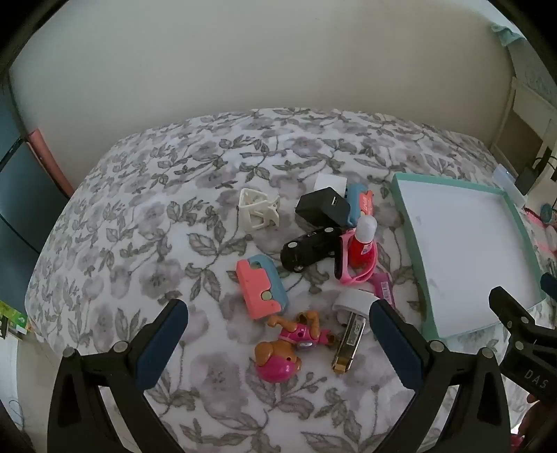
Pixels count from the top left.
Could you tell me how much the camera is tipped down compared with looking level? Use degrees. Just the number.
53
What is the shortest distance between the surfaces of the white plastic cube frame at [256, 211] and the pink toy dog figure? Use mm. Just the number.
109
